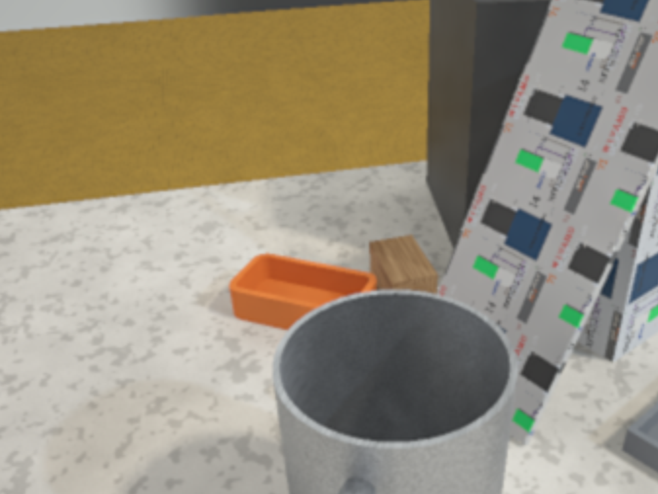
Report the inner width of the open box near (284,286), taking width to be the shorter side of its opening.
1.3 inches
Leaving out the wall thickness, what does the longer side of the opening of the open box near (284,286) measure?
2.7 inches
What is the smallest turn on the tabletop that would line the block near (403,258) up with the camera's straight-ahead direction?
11°
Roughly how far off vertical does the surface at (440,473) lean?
0°
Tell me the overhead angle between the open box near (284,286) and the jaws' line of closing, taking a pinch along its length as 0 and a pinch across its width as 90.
19°
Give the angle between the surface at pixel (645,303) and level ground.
90°
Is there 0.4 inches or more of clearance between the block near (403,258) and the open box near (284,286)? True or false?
False
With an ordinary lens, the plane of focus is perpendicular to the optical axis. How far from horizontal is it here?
59°
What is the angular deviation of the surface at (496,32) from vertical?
0°
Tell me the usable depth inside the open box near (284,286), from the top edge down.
0.6 inches
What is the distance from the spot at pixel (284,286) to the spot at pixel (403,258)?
2.8 inches
